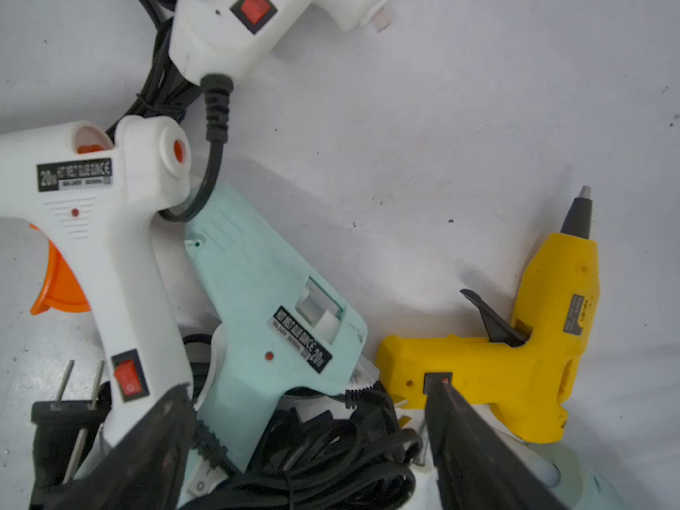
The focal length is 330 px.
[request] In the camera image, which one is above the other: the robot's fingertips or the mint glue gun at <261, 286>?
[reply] The mint glue gun at <261, 286> appears above the robot's fingertips in the camera image.
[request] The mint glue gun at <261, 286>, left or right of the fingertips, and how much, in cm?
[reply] 2 centimeters left to line up with the mint glue gun at <261, 286>.
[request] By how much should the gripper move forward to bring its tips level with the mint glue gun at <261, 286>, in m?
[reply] 0.04 meters more.
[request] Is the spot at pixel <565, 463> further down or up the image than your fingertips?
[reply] The spot at pixel <565, 463> is further down in the image.
